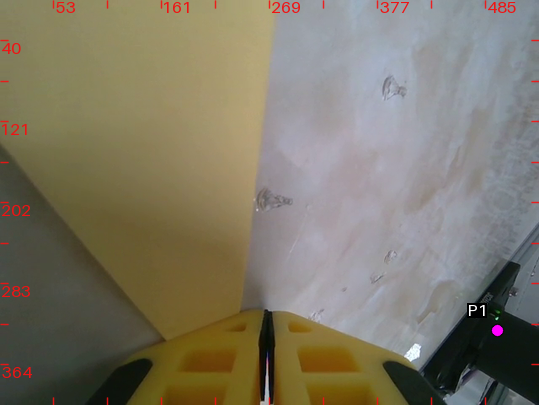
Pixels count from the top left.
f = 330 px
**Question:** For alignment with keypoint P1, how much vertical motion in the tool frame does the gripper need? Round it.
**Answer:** down 16 cm

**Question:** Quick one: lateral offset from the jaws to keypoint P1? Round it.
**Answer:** right 21 cm

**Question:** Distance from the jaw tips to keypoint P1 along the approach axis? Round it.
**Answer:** 15 cm

